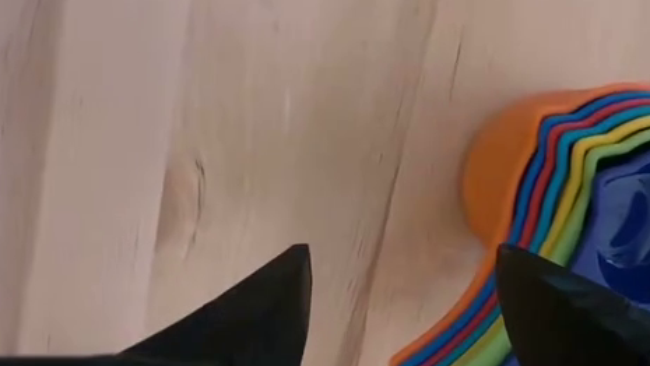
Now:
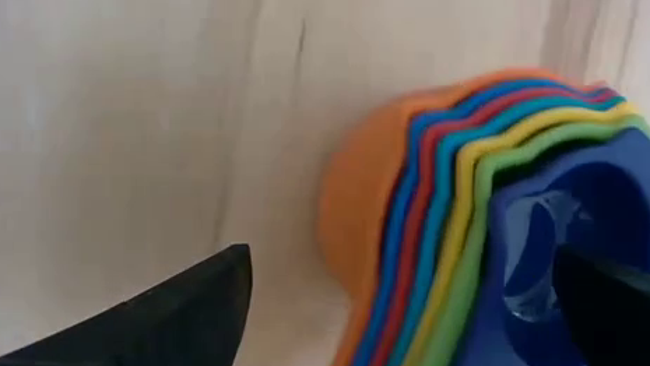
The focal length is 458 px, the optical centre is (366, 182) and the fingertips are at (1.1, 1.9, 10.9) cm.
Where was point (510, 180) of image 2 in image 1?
[610, 166]
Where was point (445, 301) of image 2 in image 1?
[554, 248]
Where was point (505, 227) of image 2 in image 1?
[602, 198]
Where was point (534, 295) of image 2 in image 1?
[629, 248]
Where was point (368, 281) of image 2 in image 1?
[505, 226]
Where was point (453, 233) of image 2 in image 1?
[565, 200]
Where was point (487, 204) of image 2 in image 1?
[591, 181]
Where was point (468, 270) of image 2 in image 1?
[573, 228]
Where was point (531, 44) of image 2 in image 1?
[649, 54]
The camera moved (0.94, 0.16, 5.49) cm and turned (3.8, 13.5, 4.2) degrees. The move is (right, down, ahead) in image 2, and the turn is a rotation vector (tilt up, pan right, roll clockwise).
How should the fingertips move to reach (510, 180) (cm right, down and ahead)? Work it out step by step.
Match in image 1: (610, 166)
Lens distortion: small, but the parallax is too slight for a reliable depth
Depth ~ 9.3 cm
Right of the camera = (x - centre x) * depth / focal length = (510 - 366) * 9.3 / 458 = 2.9 cm
Down from the camera = (y - centre y) * depth / focal length = (180 - 182) * 9.3 / 458 = 0.0 cm
Offset = (right, down, depth) - fingertips = (2.9, 0.0, 9.3) - (1.1, 1.9, 10.9) = (1.8, -1.9, -1.6) cm
Would closing now pinch that exact spot? no
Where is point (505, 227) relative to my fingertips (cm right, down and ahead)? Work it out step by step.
Match in image 1: (602, 198)
Lens distortion: small, but the parallax is too slight for a reliable depth
Depth ~ 9.1 cm
Right of the camera = (x - centre x) * depth / focal length = (505 - 366) * 9.1 / 458 = 2.8 cm
Down from the camera = (y - centre y) * depth / focal length = (227 - 182) * 9.1 / 458 = 0.9 cm
Offset = (right, down, depth) - fingertips = (2.8, 0.9, 9.1) - (1.1, 1.9, 10.9) = (1.7, -1.0, -1.8) cm
Would closing now pinch that exact spot? maybe
